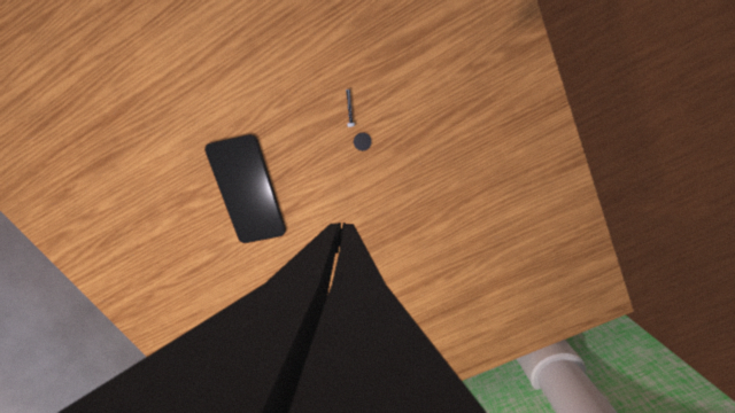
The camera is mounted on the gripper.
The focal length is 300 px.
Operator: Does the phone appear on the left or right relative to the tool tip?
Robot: Left
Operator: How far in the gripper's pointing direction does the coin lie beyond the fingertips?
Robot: 27.2 cm
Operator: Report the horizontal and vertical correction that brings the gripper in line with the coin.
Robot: 0.4 cm right, then 0.8 cm up
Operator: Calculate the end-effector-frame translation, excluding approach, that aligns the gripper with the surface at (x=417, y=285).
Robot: 8.7 cm right, then 20.7 cm down
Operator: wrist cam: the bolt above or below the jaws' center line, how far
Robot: 4.9 cm up
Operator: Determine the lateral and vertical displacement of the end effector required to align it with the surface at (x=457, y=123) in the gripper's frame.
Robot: 12.5 cm right, then 3.0 cm up
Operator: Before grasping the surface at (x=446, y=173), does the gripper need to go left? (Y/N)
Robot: N
